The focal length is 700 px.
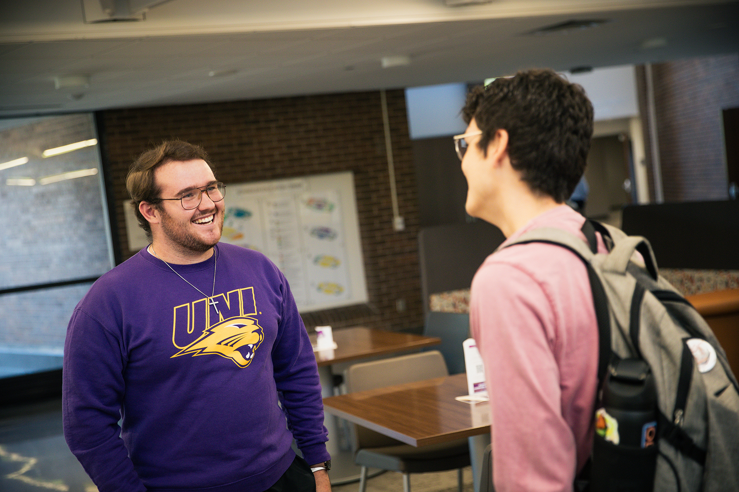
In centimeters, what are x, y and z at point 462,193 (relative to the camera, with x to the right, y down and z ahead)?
(122, -69, 917)

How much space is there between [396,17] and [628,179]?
10431mm

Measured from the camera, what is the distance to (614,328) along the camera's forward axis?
1.04 m

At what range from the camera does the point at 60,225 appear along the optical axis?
7.28 meters

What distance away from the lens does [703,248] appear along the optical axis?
19.4ft

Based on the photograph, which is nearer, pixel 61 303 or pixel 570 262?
pixel 570 262

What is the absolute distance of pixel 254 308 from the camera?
6.09 feet

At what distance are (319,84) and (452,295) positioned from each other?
270cm

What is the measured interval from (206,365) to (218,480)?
0.92 ft

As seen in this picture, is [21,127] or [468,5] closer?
[468,5]

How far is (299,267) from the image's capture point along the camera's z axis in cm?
822

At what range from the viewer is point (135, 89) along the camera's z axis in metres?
6.29

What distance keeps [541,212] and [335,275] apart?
7322 mm

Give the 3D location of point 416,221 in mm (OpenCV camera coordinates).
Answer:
(592, -306, 8695)

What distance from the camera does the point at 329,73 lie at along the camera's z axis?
6777mm

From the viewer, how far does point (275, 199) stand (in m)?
8.11

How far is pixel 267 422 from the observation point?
1812 mm

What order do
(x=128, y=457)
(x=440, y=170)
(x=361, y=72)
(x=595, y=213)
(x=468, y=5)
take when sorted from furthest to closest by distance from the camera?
(x=595, y=213)
(x=440, y=170)
(x=361, y=72)
(x=468, y=5)
(x=128, y=457)

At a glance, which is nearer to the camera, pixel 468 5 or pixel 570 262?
pixel 570 262

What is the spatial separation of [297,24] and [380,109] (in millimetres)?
3993

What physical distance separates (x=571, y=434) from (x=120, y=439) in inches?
44.8

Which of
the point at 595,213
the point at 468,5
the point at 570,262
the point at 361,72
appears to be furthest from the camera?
the point at 595,213

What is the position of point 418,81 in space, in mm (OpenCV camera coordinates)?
(567, -1916, 8102)
